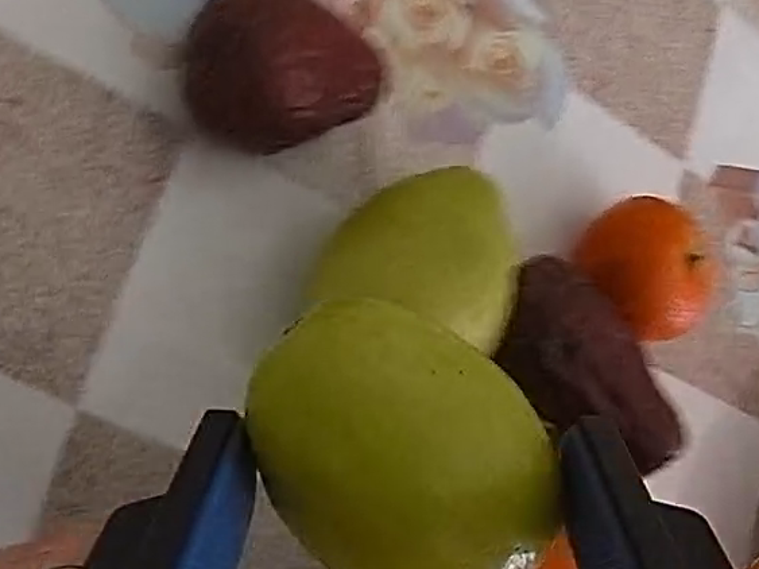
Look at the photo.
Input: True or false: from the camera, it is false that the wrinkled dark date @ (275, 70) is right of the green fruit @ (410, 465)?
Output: true
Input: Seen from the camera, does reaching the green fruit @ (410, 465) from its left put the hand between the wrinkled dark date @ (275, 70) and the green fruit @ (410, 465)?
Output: yes
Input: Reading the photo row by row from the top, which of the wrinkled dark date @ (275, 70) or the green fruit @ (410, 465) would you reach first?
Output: the wrinkled dark date
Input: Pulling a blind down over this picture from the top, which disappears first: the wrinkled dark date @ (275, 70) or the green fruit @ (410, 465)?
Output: the wrinkled dark date
